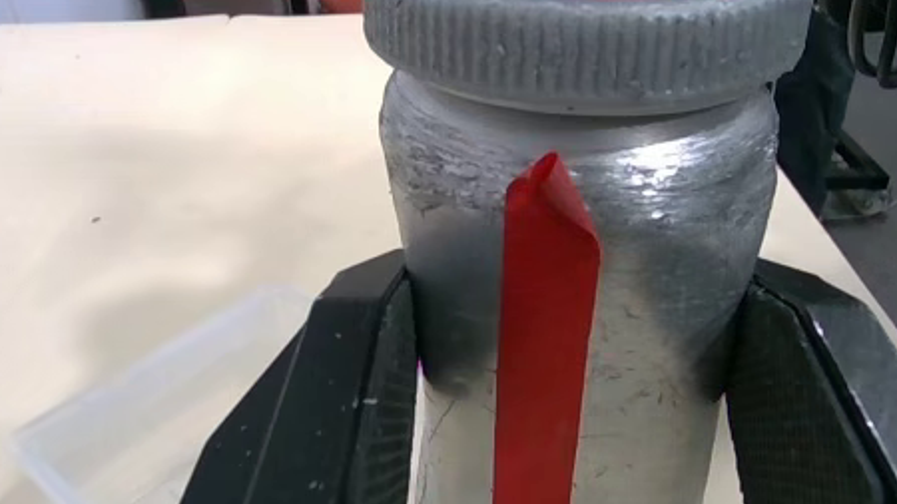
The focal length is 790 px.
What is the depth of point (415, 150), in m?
0.078
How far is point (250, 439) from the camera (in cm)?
6.6
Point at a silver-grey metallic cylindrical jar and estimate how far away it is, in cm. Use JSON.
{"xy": [533, 36], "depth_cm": 6.5}
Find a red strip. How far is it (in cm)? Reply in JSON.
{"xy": [549, 236], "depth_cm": 7.3}
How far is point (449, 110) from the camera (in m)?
0.075
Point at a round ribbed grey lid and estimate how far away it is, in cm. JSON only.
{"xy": [465, 10], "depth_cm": 6.6}
